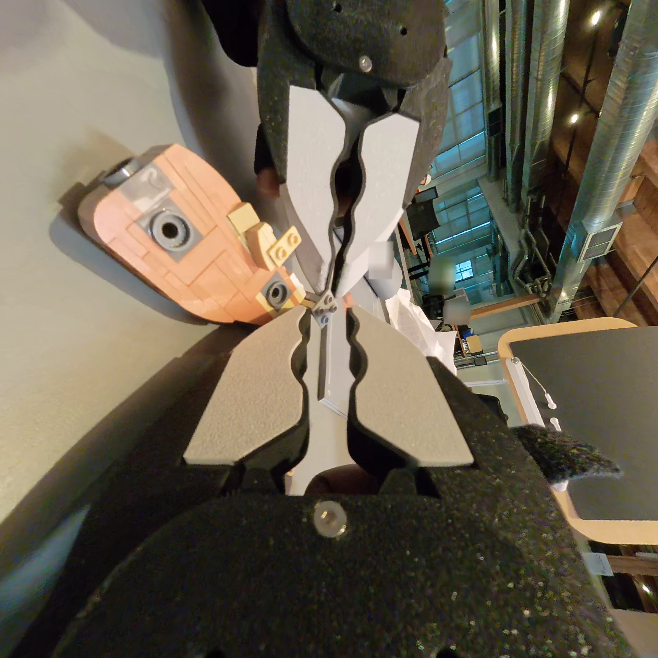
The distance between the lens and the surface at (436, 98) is 13.4 centimeters.
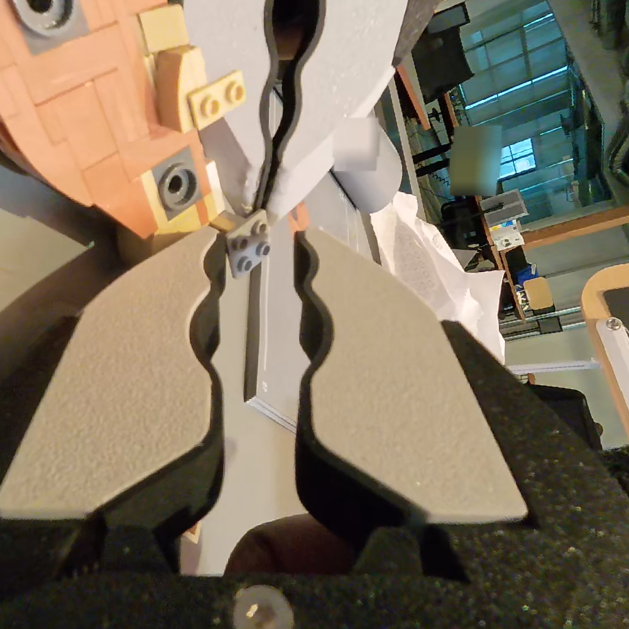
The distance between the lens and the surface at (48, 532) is 6.0 centimeters.
